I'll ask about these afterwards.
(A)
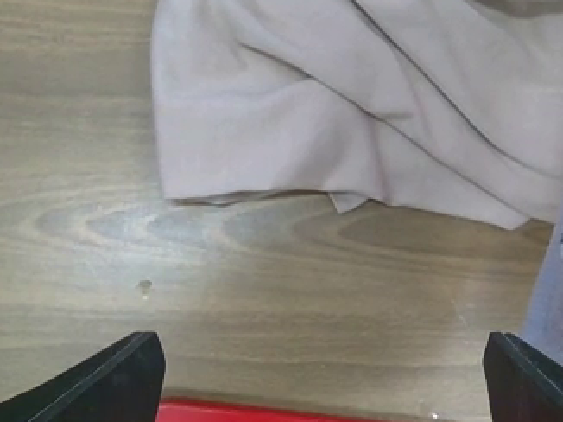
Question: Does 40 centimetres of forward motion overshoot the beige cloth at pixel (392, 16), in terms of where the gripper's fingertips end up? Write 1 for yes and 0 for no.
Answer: 1

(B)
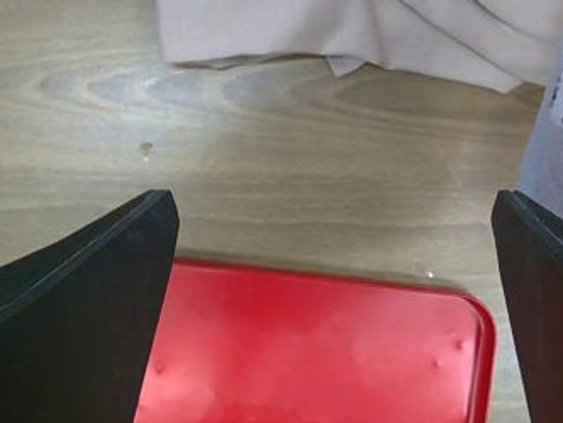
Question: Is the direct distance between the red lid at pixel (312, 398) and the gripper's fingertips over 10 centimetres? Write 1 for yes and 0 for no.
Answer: 1

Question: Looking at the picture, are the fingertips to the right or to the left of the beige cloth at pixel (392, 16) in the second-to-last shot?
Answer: left

